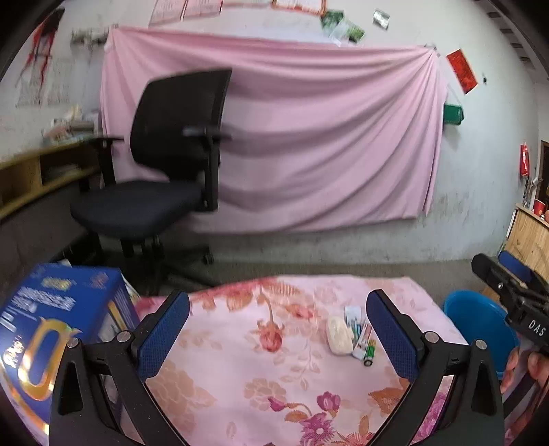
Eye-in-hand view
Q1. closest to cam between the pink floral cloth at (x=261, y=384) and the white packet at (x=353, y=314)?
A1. The pink floral cloth.

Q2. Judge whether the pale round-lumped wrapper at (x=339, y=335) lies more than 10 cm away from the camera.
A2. Yes.

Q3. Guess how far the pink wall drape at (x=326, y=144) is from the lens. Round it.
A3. 90 cm.

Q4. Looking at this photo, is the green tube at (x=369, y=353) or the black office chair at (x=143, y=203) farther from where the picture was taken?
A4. The black office chair.

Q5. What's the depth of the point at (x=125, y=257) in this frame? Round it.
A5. 99 cm.

